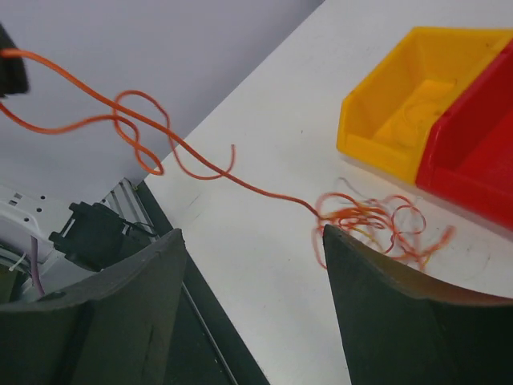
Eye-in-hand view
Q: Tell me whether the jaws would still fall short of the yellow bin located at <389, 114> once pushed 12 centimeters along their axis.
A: Yes.
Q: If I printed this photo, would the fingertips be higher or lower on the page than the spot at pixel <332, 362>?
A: Higher.
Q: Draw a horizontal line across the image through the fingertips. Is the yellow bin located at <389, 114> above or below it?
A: Above.
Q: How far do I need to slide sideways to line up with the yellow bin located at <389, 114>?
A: 18.4 centimeters to the right.
